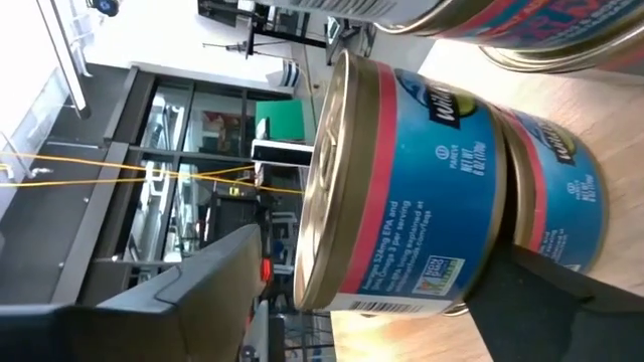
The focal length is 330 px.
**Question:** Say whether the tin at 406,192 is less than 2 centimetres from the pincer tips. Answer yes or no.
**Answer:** No

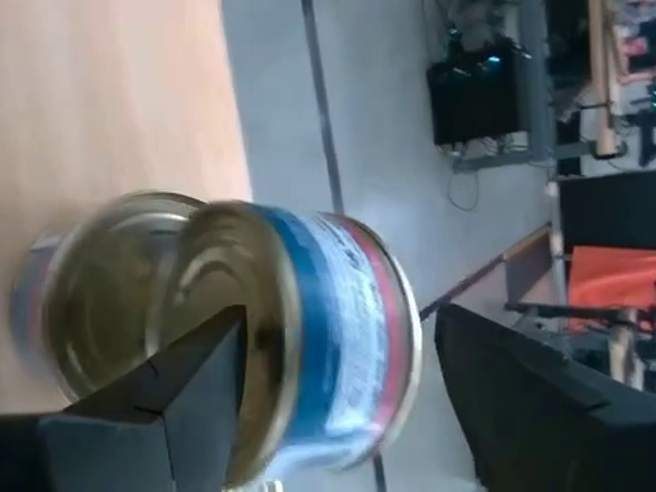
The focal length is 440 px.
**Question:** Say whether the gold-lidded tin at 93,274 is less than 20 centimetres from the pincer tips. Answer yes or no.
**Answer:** Yes

